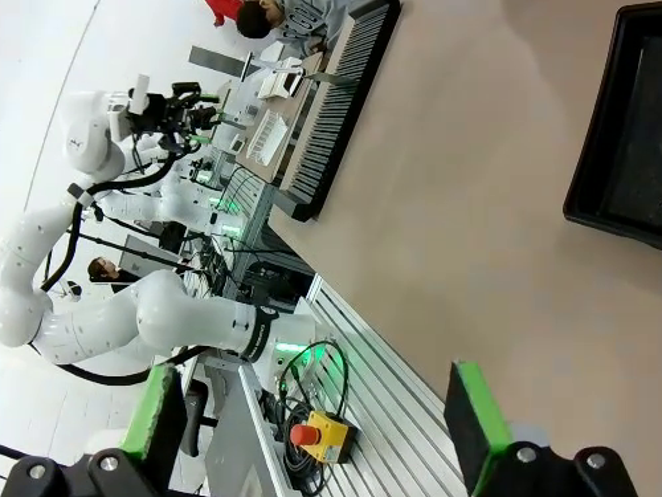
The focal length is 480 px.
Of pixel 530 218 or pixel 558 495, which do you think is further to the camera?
pixel 530 218

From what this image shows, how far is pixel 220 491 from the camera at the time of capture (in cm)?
114.1

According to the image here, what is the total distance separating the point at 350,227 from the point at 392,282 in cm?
18.6

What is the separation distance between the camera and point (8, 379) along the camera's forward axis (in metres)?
3.237

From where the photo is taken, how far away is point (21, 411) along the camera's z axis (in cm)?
299.7

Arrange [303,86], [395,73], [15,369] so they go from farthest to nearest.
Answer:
[15,369], [303,86], [395,73]

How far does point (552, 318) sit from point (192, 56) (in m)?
2.235

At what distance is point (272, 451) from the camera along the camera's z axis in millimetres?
986

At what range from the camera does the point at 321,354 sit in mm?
1003

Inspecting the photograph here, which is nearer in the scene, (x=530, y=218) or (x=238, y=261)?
(x=530, y=218)

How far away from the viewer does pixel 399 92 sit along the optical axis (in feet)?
2.391

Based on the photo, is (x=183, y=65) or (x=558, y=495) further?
(x=183, y=65)

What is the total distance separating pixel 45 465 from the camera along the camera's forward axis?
0.084 metres

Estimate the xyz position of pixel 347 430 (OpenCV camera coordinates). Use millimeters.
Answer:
(32, 321, 803)

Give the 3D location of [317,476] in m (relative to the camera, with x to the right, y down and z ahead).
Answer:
(-0.022, 0.446, 0.861)

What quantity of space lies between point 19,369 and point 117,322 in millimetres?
3514

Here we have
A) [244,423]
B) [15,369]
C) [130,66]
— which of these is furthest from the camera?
[130,66]

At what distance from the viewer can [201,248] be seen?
2656mm

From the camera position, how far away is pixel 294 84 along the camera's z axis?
82.00 inches

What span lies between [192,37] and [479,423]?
533.8 centimetres

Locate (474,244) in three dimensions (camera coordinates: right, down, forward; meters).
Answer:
(0.145, -0.004, 0.466)

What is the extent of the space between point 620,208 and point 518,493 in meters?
0.296

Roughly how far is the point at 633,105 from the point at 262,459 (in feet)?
3.158
